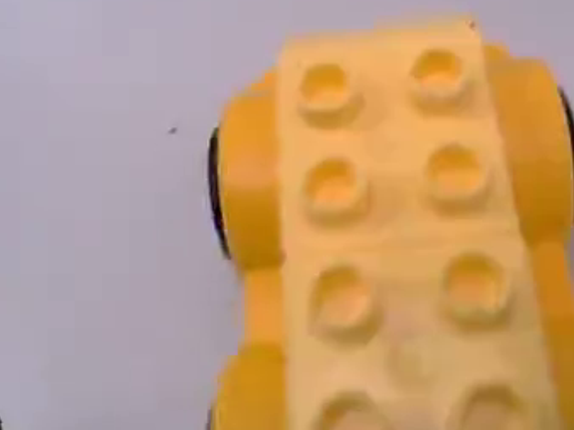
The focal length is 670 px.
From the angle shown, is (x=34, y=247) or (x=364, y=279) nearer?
(x=364, y=279)

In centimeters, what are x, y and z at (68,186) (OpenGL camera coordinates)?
(-4.8, 0.6, -15.0)

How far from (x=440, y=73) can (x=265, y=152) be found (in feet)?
0.10

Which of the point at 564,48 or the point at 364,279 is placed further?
the point at 564,48

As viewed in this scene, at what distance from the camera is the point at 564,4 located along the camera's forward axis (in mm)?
147

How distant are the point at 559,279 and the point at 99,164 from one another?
0.10m

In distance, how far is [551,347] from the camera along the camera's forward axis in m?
0.08

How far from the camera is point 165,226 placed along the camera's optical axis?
140mm

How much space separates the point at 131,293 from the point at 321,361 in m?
0.06

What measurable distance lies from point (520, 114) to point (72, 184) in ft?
0.32

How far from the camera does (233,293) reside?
0.13 metres

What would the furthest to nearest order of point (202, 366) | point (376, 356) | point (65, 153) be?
point (65, 153), point (202, 366), point (376, 356)

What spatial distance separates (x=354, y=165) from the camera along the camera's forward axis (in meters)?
0.09

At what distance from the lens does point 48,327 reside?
13.5 centimetres

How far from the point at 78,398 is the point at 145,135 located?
0.06 metres

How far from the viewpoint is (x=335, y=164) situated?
0.304 feet

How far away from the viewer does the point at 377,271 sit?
0.281ft

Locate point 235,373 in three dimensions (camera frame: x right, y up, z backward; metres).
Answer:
(-0.007, -0.022, -0.092)

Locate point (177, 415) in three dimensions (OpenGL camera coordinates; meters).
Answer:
(-0.020, -0.036, -0.122)

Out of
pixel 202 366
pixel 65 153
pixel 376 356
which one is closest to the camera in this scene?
pixel 376 356

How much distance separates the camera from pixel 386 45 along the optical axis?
3.97 inches

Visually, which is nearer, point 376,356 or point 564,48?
point 376,356

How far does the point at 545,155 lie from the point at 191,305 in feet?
0.23
